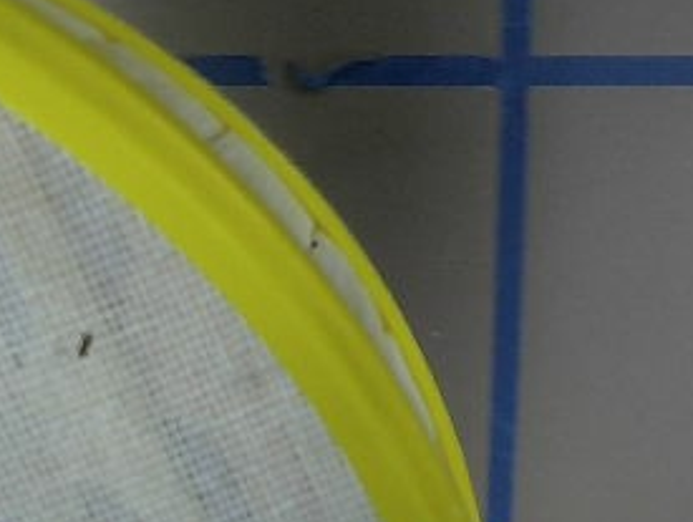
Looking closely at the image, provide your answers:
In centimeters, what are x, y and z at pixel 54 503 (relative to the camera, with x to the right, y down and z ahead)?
(-3.8, 3.1, 15.2)

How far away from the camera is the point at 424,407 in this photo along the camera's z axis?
0.131m

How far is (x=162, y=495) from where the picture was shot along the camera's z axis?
150 mm

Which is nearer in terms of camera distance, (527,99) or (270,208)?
(270,208)

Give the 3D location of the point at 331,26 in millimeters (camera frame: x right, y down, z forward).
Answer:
(-5, -77, 385)

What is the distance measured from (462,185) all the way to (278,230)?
293 millimetres

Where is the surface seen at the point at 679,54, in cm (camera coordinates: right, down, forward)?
(11.3, -7.0, 39.2)

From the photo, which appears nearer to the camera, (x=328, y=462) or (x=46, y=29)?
(x=46, y=29)

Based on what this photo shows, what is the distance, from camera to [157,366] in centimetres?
14.4

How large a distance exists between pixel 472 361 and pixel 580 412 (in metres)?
0.046

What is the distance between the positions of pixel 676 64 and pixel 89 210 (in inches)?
11.70

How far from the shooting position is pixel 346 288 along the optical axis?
4.70 inches

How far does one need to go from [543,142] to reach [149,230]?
27.7 centimetres

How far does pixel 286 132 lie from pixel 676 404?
17.5cm

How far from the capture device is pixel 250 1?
382mm

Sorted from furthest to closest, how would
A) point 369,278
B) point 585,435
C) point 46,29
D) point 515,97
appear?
point 585,435
point 515,97
point 369,278
point 46,29

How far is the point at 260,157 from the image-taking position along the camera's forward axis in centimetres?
12.6

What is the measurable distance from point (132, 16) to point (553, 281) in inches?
6.63

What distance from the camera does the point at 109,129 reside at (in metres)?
0.106

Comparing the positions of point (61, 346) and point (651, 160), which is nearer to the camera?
point (61, 346)

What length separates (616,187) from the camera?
40.3cm

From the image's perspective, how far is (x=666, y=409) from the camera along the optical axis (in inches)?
16.75

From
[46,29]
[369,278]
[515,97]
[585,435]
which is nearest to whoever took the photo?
[46,29]
